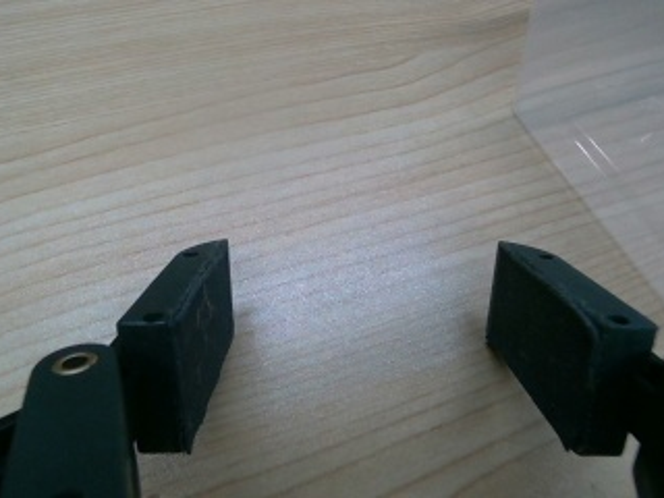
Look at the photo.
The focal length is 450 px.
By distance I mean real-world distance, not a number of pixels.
**Distance from the spot at (584, 235) to the spot at (648, 194)? Reply in plain English.**
About 0.027m apart.

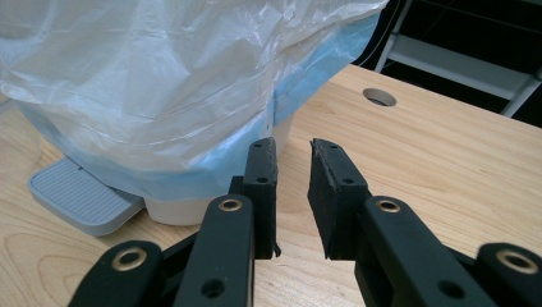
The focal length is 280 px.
**Distance from the spot at (15, 164) to the spot at (38, 181)? Reply in plain English.**
About 0.071m apart.

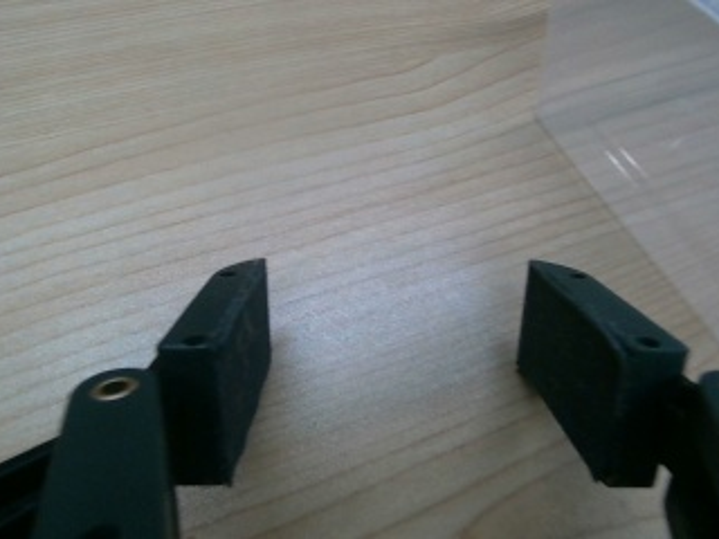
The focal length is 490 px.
**Distance from the spot at (574, 79) to the spot at (607, 111)? Reply in plain English.**
About 0.016m apart.

